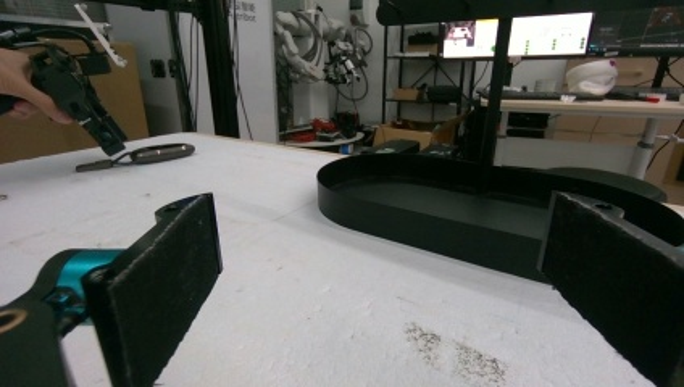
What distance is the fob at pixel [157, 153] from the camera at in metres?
0.51 m
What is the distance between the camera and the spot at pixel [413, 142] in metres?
1.98 m
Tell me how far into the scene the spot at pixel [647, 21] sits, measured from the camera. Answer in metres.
1.36 m
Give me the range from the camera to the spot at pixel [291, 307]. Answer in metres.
0.21 m
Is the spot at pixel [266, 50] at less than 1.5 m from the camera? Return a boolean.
False
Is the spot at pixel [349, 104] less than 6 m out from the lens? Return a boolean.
True
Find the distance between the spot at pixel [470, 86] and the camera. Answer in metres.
3.04 m
